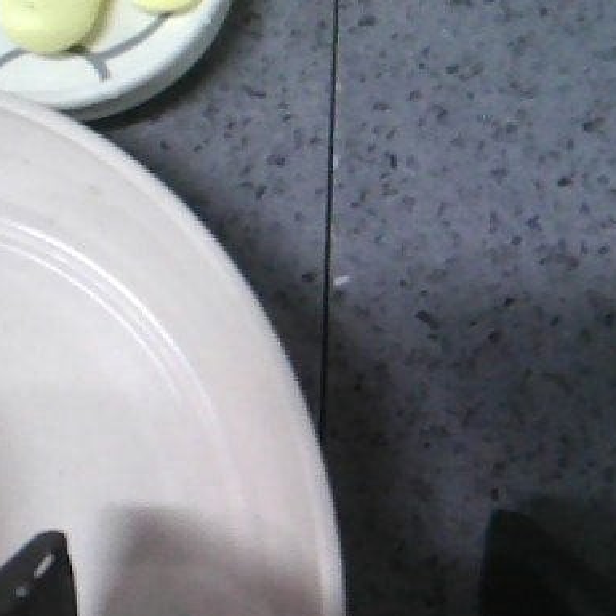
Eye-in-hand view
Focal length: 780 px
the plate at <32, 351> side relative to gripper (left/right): Left
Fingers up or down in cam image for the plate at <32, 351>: Up
